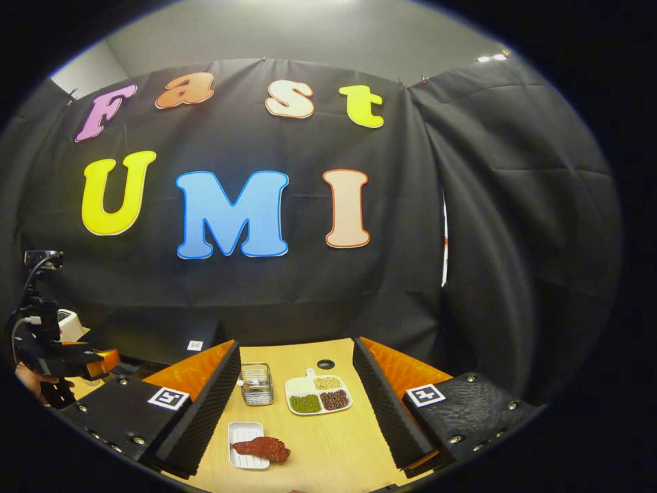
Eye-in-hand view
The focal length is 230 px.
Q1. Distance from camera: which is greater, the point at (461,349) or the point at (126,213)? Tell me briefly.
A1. My answer is the point at (461,349).

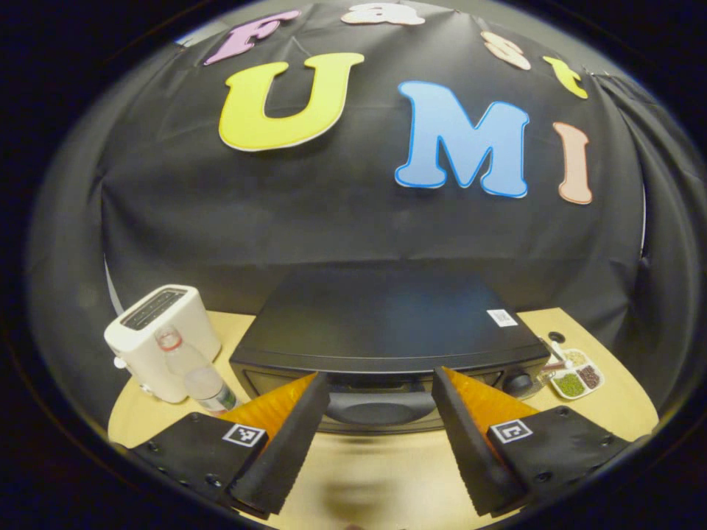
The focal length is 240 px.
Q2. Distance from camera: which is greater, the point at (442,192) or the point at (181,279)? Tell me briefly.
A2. My answer is the point at (181,279).

